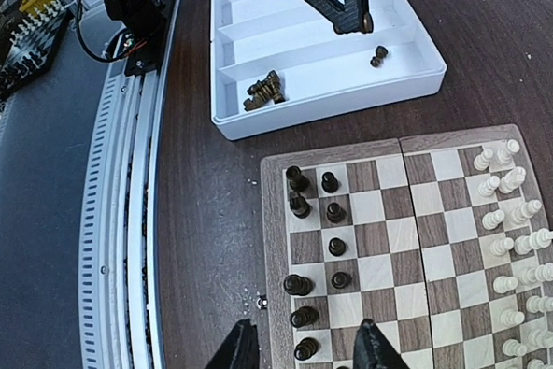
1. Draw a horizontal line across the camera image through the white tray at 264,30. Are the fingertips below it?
yes
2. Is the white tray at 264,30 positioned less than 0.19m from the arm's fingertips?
no
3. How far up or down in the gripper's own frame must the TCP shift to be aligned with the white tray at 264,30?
9.1cm up
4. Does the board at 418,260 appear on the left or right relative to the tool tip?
right
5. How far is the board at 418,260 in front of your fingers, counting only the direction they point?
around 14.3cm
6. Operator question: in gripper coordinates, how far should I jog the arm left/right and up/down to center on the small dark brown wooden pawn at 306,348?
0.3cm right, 13.2cm down
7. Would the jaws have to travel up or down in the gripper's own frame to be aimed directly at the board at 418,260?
down
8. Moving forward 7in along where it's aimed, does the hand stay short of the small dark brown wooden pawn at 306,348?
no
